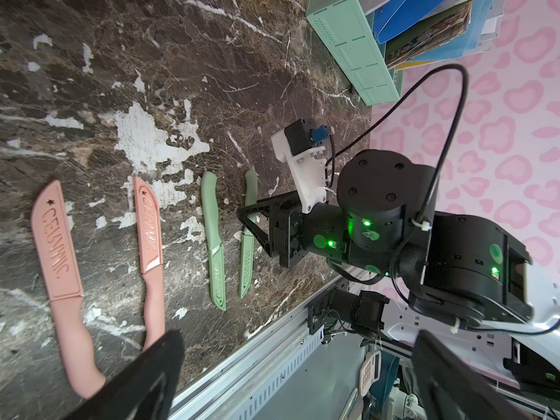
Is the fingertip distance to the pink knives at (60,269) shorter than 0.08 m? no
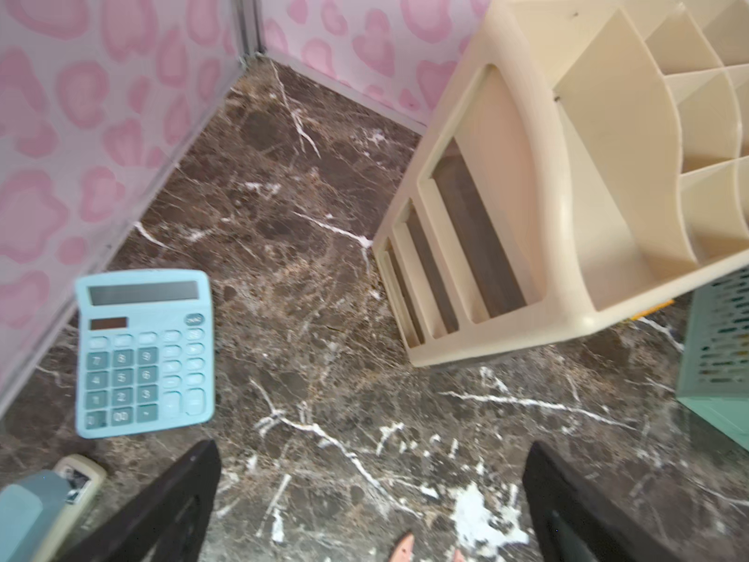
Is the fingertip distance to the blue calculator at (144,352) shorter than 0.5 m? yes
